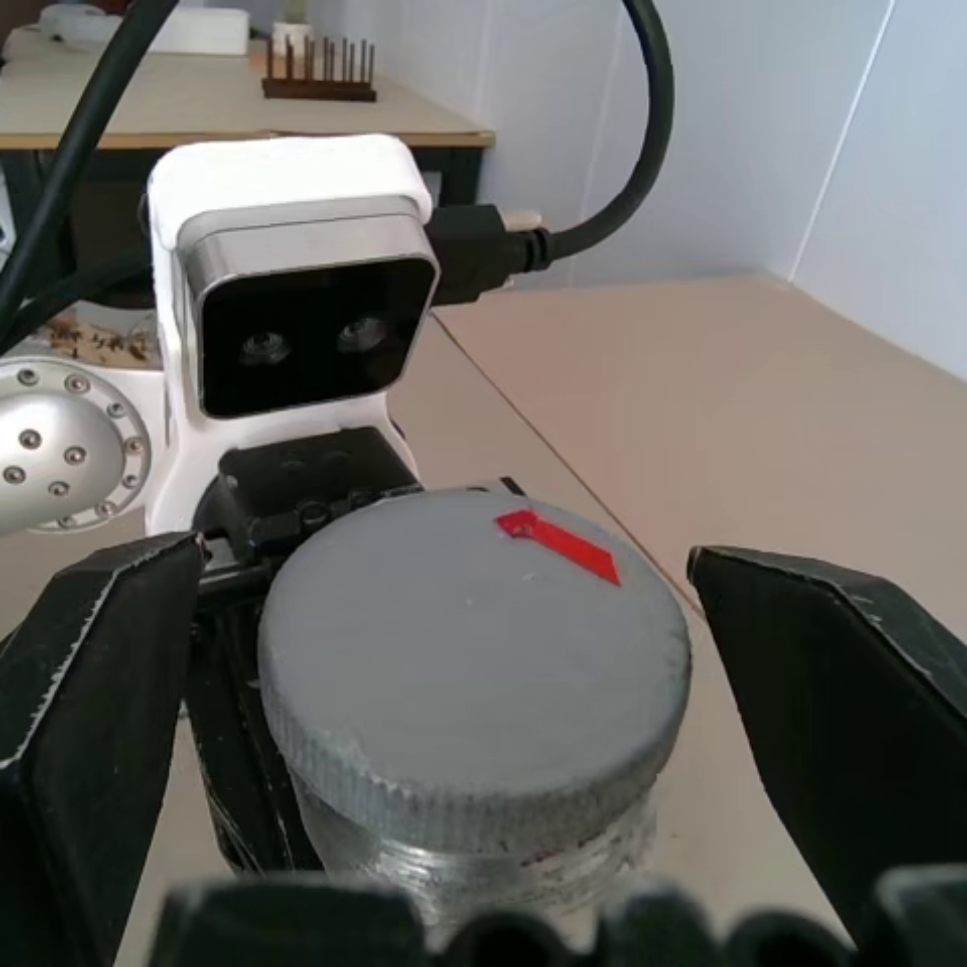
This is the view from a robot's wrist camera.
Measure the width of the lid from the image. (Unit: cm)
Roughly 4.8 centimetres

